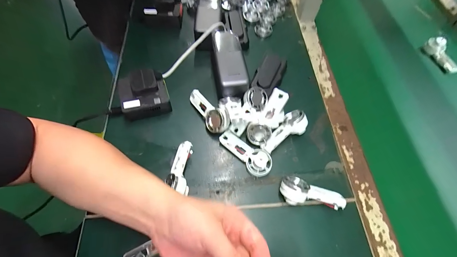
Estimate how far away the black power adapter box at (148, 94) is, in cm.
37.3
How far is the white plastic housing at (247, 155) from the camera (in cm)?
34.2
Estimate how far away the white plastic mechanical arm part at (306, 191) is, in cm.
31.2
